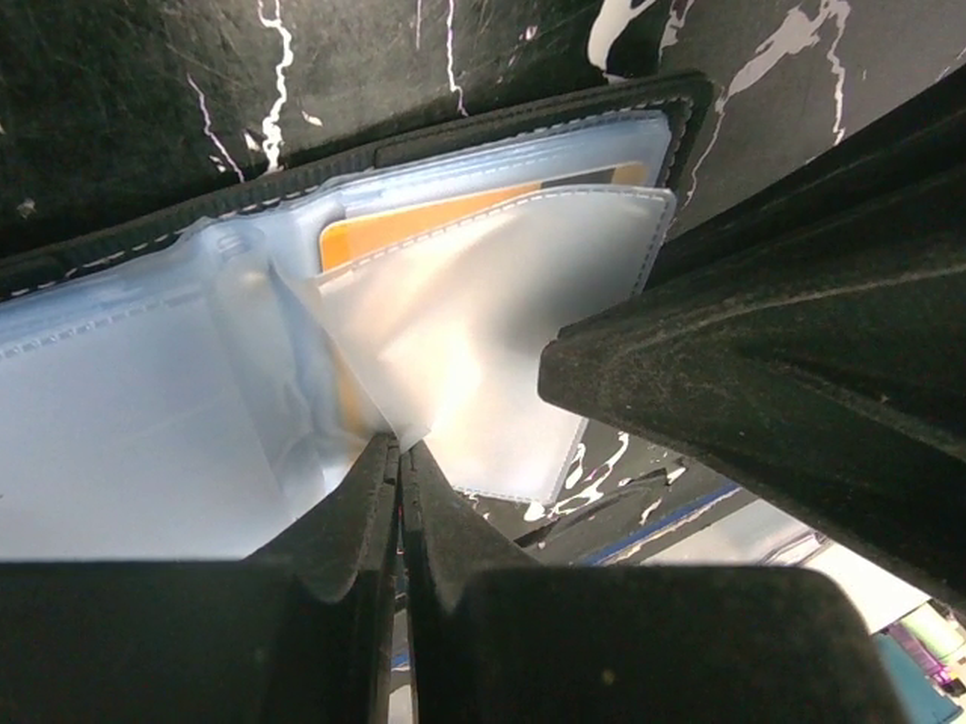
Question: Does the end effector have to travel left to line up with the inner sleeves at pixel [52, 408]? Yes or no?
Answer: yes

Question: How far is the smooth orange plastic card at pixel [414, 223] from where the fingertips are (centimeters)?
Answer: about 6.5 cm

